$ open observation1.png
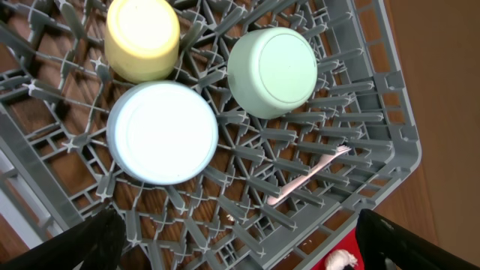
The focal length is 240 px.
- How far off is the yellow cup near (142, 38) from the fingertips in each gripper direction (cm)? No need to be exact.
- Roughly 9 cm to the left, 6 cm up and 16 cm forward.
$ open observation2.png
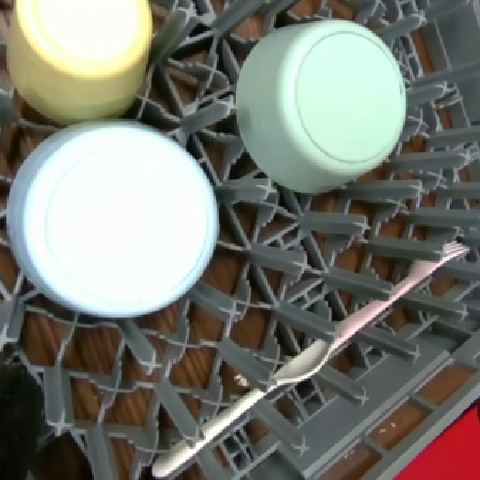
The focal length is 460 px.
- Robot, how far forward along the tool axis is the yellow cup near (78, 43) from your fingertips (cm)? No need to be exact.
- The yellow cup near (78, 43) is 16 cm ahead.
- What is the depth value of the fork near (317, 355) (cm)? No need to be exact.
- It's roughly 36 cm from the lens.
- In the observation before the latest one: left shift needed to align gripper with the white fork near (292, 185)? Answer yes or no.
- no
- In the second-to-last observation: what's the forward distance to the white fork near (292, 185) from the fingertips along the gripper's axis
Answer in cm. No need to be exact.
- 23 cm or so.
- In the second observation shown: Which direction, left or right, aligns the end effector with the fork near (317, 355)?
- For the fork near (317, 355), it's right.
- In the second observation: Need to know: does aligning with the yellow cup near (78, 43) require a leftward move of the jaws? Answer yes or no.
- yes
